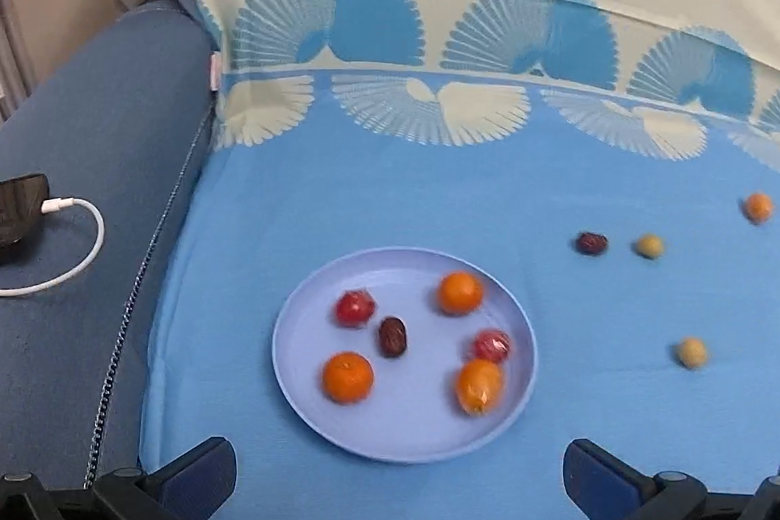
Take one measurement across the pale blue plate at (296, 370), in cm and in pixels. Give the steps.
Physical size ~ 19.9 cm
Edges: (272, 345), (537, 365)
Apparent size = sqrt((537 - 272)**2 + (365 - 345)**2) = 266 px
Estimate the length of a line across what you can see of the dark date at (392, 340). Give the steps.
Physical size ~ 3.2 cm
Edges: (392, 316), (392, 358)
Apparent size = 358 - 316 = 42 px
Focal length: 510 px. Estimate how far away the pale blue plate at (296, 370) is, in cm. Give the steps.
Depth = focal length * physical size / apparent size = 510 * 19.9 / 266 = 38.2 cm
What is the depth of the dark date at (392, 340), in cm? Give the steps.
Depth = focal length * physical size / apparent size = 510 * 3.2 / 42 = 38.9 cm
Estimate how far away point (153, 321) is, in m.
0.38
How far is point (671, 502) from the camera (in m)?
0.08
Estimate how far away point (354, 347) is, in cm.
39.2
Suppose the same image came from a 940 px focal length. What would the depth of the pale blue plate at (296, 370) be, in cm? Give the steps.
Depth = focal length * physical size / apparent size = 940 * 19.9 / 266 = 70.3 cm
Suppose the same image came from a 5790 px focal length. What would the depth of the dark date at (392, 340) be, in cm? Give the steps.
Depth = focal length * physical size / apparent size = 5790 * 3.2 / 42 = 441.1 cm
